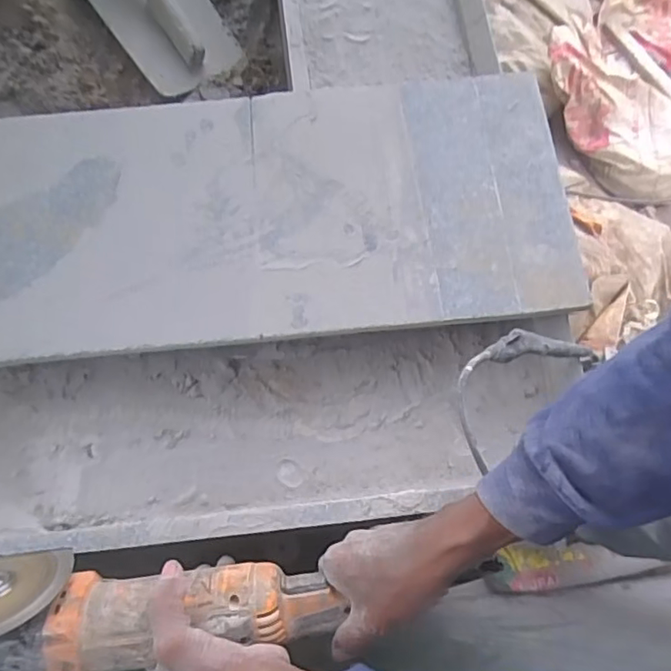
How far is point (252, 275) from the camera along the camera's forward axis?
0.505 m

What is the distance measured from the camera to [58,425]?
0.524 m

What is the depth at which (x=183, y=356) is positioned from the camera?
0.535 meters

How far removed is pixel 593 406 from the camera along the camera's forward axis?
1.168ft

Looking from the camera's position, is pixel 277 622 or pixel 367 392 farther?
pixel 367 392

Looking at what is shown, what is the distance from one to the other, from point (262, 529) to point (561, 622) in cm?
63.9

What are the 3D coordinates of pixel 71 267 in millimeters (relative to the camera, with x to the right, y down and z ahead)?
(-239, -62, 499)

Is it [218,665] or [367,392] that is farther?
[367,392]

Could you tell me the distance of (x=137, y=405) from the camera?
53.0 cm

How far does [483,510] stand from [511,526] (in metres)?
0.020

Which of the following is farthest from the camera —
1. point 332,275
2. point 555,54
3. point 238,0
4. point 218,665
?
point 555,54

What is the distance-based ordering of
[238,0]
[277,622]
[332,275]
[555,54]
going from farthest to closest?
[555,54] → [238,0] → [332,275] → [277,622]

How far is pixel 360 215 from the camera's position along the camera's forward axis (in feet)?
1.713

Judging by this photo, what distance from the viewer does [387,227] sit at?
0.518 m

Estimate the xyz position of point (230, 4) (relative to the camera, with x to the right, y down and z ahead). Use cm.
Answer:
(-14.7, -46.1, 76.9)

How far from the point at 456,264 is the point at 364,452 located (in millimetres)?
191

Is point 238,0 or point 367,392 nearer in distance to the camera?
point 367,392

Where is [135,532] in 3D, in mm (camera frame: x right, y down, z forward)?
(-166, 163, 460)

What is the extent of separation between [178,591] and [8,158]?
0.429 meters

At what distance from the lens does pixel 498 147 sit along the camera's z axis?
54.3 centimetres

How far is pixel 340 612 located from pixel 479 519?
14.4cm

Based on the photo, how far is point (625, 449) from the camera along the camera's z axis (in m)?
0.341

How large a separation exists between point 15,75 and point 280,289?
458 mm
